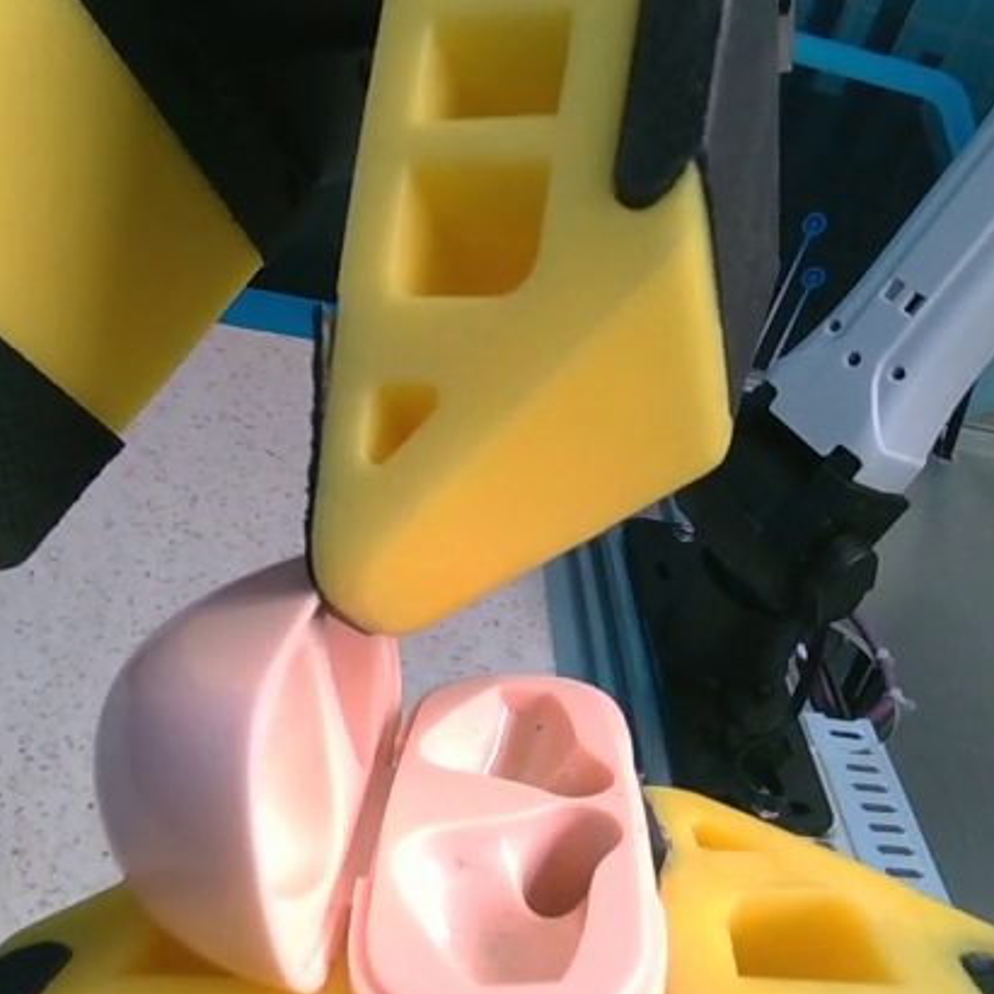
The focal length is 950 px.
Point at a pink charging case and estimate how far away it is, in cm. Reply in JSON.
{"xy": [504, 891], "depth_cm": 6.4}
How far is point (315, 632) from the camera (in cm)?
6.5
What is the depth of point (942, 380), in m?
0.36
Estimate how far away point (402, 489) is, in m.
0.07
